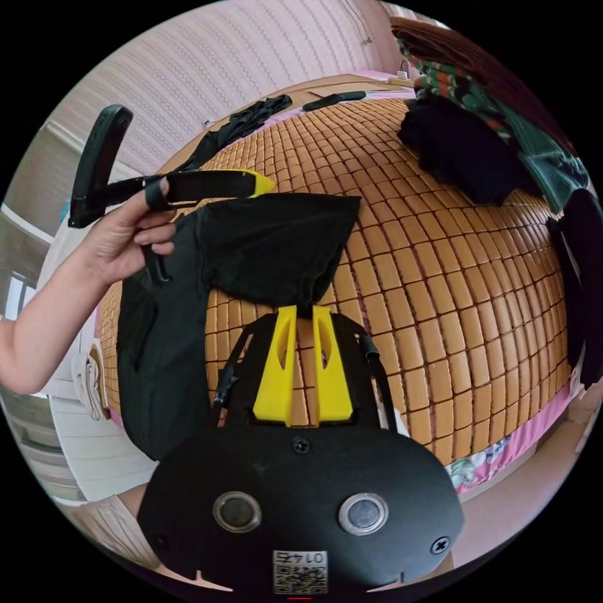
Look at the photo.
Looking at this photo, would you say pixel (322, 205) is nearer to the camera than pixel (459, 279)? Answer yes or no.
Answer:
No
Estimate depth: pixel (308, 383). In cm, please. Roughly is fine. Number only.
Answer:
18
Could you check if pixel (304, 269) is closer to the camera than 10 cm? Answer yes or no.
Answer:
No
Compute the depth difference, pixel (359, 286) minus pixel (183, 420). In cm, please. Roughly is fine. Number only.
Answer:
-4
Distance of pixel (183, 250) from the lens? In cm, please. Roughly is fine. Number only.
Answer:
33
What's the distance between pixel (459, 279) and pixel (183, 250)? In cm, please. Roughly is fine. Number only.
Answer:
49
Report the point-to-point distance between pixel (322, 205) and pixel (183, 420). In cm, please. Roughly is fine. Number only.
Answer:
42
